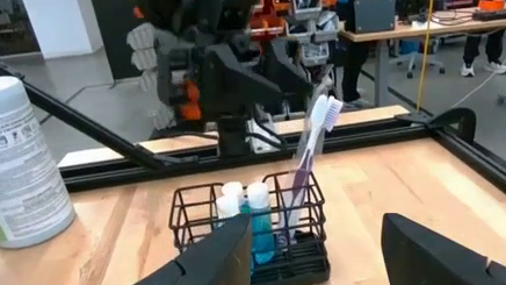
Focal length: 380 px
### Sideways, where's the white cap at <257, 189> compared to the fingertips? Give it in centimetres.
Left by 3.6 cm.

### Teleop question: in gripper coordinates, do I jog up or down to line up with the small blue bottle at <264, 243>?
Down.

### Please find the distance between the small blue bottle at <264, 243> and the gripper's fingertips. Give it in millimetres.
Roughly 291 mm.

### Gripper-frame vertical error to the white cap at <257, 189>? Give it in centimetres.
Down by 10.6 cm.

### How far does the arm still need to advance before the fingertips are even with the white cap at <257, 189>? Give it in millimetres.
Roughly 260 mm.

